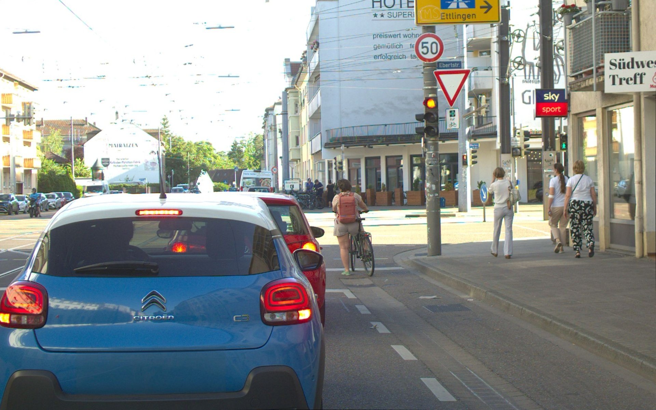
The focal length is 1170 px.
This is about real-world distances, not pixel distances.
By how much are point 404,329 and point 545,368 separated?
124 inches

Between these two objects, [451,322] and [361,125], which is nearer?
[451,322]

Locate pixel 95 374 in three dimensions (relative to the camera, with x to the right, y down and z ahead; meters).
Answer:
(-1.09, 0.82, 5.56)

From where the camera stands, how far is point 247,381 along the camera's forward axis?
556cm

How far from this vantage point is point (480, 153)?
58.3 m

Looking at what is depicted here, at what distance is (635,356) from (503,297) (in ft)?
16.7

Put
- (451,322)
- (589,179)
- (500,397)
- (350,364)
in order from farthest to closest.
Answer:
(589,179) → (451,322) → (350,364) → (500,397)

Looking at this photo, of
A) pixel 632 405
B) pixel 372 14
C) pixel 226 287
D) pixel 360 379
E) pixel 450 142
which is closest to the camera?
pixel 226 287

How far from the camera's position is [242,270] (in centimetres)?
564

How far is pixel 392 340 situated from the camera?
1171 centimetres

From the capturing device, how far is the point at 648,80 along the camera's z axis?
1755 cm

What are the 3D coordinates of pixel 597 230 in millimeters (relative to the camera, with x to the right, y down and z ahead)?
(4559, 496, 19663)

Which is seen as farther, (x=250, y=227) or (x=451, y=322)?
(x=451, y=322)

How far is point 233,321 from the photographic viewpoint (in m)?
5.64

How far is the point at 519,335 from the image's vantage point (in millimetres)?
11711

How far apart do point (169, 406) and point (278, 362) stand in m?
0.56

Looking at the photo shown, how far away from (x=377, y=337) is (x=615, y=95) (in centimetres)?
1048

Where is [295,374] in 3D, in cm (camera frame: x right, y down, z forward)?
(-15, 84, 566)

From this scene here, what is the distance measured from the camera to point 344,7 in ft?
243

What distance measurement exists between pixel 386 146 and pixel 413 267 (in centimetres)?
5147

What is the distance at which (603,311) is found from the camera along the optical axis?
12533mm

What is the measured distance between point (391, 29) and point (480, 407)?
220ft

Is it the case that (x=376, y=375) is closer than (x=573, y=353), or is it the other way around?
(x=376, y=375)
